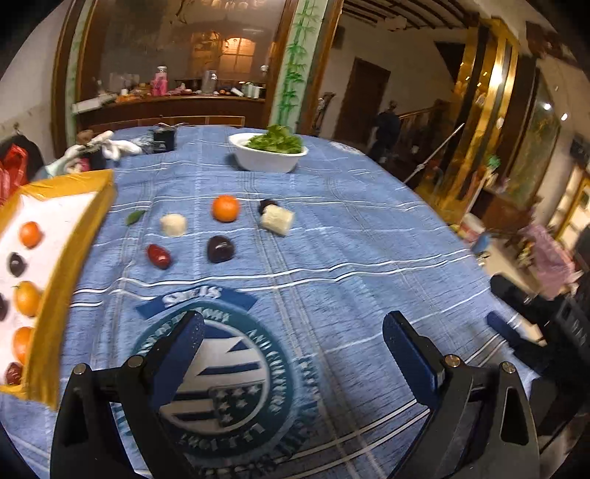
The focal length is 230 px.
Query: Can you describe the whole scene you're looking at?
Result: Your dark gripper fingers reach over a table covered in blue striped cloth with a round printed emblem. Small round items in orange, dark red and pale colours are scattered on it, with a yellow-rimmed tray holding more at the left and a white bowl of greens at the back. Behind the table are a large mirror or window, a wooden door, a person in dark clothing and shiny gold panels.
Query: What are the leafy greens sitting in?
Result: The leafy greens are in a white bowl near the back of the table.
Query: Please tell me the depth of the small green leaf seen at (135, 217) as seen from the camera. Report lengths in centimeters. A rough figure will do. Don't use digits.
Result: Twenty-three centimetres.
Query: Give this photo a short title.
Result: Gripper Over a Blue-Covered Table
